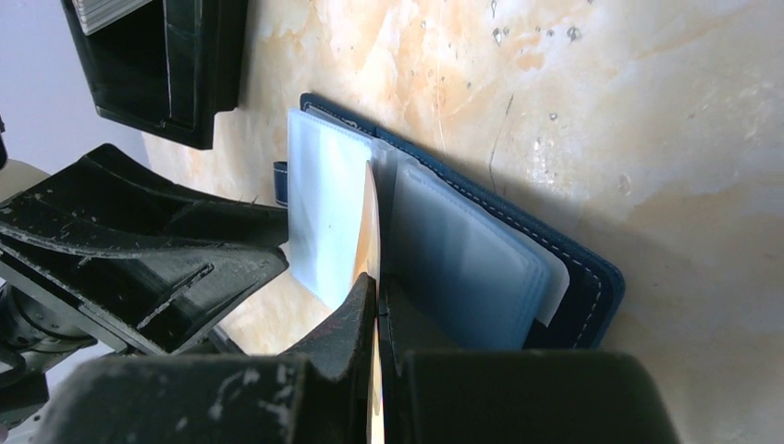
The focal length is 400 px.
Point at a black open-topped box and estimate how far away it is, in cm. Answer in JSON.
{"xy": [185, 65], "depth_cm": 21.4}
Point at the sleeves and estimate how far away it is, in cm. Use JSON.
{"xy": [462, 259], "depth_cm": 12.5}
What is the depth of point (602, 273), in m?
0.093
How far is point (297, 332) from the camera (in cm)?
28.0
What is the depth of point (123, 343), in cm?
19.7
